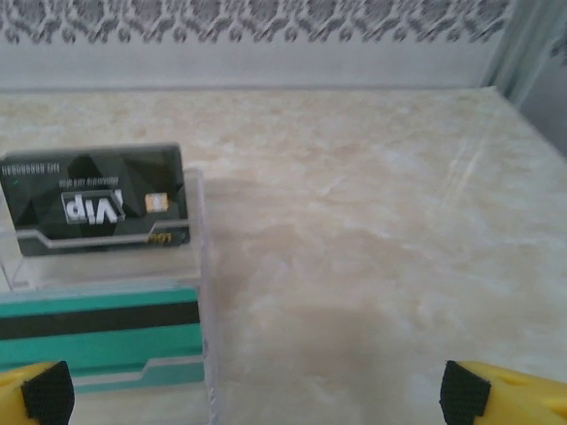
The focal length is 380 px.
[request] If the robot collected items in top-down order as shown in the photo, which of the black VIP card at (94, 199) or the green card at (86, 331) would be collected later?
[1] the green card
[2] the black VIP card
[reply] 1
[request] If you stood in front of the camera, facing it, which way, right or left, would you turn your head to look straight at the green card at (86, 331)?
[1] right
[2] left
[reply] 1
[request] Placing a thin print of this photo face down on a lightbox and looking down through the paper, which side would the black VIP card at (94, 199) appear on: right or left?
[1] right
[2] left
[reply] 1
